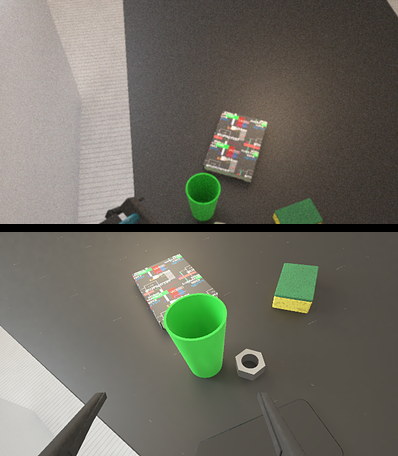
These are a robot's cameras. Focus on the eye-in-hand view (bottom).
Which of these two is further from the camera: the cup near (195, 324), the phone near (259, 439)?
Answer: cup
What's the depth of the sponge near (296, 287) in this frame? Use centimetres. Roughly is fine.
Answer: 35
please estimate depth for the nut near (251, 358)
Use centimetres. Roughly is fine.
Answer: 31
What's the depth of the book near (170, 284) in this frame? Use centimetres. Roughly is fine.
Answer: 43
Could you work out the distance between the nut near (251, 358) and the phone near (259, 439)? Use centimetres. Roughly is fine.
Answer: 11
Can you see whether the spot at pixel (185, 329) or the spot at pixel (45, 382) is farther from the camera?
Answer: spot at pixel (45, 382)
